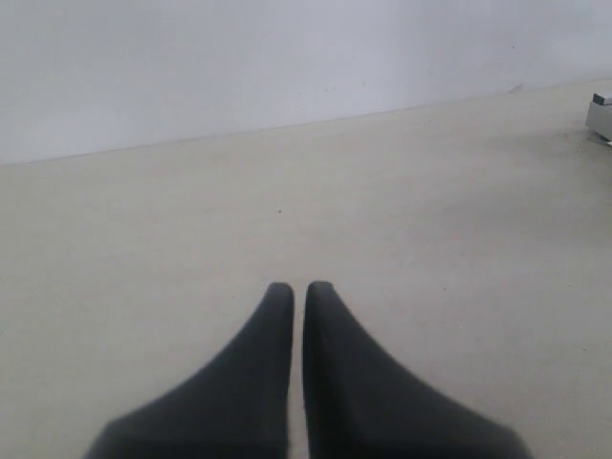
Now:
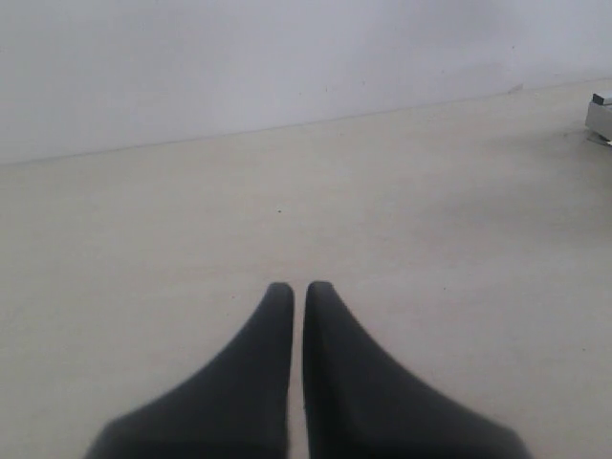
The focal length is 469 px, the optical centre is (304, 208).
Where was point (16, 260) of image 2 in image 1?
[16, 260]
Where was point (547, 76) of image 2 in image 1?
[547, 77]
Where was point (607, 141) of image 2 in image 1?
[608, 141]
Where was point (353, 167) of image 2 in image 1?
[353, 168]
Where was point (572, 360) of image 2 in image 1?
[573, 360]
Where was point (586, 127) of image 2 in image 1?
[586, 127]
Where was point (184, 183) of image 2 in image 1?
[184, 183]
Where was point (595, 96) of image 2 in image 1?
[595, 96]
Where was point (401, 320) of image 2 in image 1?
[401, 320]
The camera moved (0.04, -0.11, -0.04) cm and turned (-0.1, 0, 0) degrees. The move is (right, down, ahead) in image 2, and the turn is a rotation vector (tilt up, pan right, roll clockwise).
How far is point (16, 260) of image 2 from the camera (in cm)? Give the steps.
Same point in image 1: (16, 260)
Lens distortion: small
Corrected for the turn = (16, 260) rotated by (0.1, 0, 0) degrees = (16, 259)
Parallax in y = 259 − 260 = -1 px, too small to triangulate
Estimated depth ≈ 47.0 cm
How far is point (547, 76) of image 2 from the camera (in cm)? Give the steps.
Same point in image 1: (547, 77)
Lens distortion: small
Corrected for the turn = (547, 77) rotated by (0.1, 0, 0) degrees = (547, 76)
Parallax in x = 547 − 547 = 0 px, too small to triangulate
Estimated depth ≈ 68.1 cm
